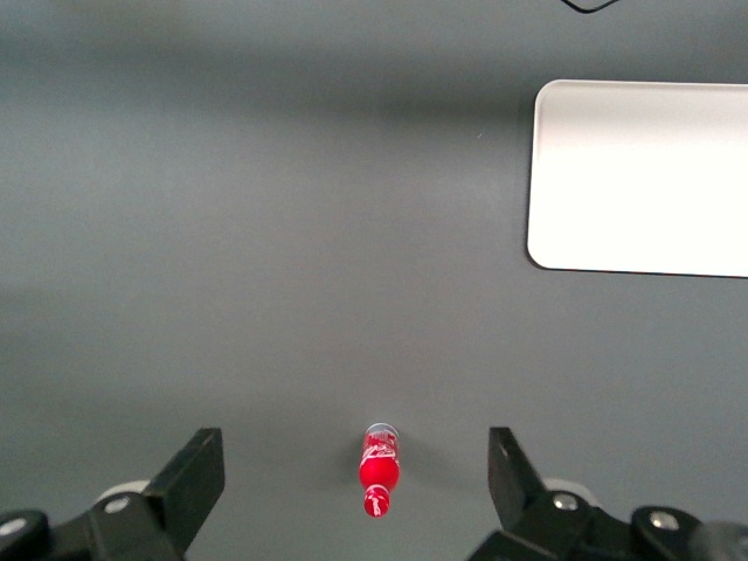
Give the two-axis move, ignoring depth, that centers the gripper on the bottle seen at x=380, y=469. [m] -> right 0.009, down 0.231
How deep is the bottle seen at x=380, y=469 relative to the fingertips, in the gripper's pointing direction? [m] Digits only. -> 0.378
